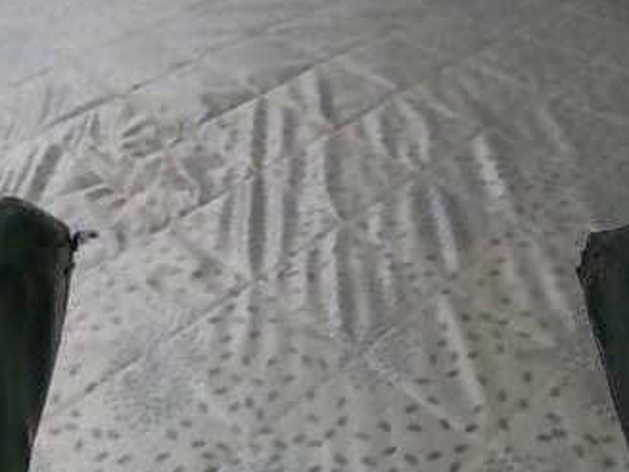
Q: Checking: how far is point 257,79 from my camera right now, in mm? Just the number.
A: 763
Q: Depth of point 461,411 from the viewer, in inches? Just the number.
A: 18.8
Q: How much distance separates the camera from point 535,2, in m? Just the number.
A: 0.898
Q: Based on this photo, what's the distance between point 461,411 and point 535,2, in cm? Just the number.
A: 58.4
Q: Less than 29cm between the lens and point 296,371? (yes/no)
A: no
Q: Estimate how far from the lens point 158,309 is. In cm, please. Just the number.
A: 53.4
